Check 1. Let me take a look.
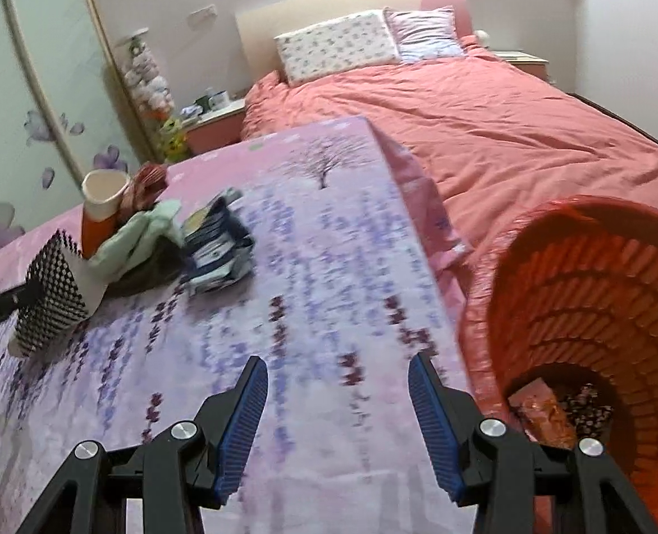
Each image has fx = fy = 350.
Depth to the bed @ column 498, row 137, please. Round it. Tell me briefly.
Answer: Somewhere near 0.9 metres.
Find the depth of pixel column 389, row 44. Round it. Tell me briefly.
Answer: About 1.7 metres from the camera.
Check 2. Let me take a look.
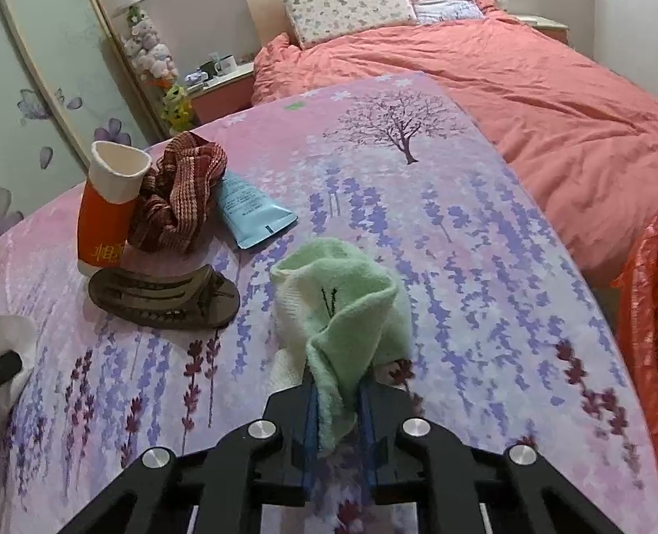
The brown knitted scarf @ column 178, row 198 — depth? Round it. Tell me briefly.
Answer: Estimated at 0.2 metres.
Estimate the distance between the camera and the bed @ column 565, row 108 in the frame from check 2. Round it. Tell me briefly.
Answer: Approximately 0.7 metres.
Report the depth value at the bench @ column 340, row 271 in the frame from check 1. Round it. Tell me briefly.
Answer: 0.2 metres, roughly.
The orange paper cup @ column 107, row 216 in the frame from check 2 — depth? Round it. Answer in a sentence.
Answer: Its depth is about 0.2 metres.
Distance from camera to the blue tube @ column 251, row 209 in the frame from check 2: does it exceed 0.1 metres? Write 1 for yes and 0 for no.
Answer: 1
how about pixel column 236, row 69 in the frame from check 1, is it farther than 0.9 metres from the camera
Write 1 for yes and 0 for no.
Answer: 1
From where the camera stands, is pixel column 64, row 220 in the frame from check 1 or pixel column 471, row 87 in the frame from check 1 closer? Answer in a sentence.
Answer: Pixel column 64, row 220 in the frame from check 1 is the nearer one.
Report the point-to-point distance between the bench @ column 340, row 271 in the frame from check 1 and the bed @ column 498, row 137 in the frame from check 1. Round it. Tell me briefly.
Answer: ~0.9 metres
